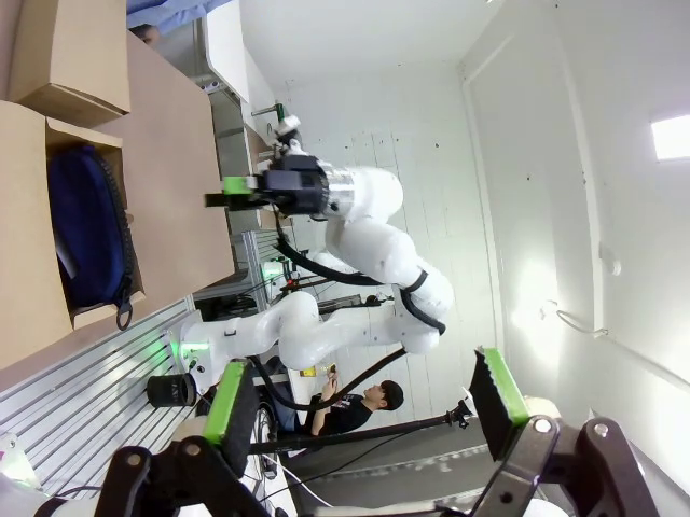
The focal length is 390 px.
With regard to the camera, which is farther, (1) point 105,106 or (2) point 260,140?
(2) point 260,140

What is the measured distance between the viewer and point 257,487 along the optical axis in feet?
3.51

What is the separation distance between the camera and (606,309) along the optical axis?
6.685 ft

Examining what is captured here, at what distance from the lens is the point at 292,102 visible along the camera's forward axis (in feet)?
11.55

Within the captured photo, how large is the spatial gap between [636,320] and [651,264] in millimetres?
357

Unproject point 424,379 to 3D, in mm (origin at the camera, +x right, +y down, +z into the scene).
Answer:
(800, 1166, 3785)

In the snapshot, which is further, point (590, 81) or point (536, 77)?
point (536, 77)

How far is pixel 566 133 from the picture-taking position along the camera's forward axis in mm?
2150

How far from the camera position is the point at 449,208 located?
11.919ft

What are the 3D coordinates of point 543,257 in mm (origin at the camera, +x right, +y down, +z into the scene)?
(1544, -51, 2771)

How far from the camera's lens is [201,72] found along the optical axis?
4.724 ft

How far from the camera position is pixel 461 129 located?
11.693 ft

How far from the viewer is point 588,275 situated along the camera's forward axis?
2.18m

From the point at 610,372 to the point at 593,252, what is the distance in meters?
0.77

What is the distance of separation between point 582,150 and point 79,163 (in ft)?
8.03

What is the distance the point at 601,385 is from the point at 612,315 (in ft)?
1.67

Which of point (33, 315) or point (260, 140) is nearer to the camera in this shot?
point (33, 315)
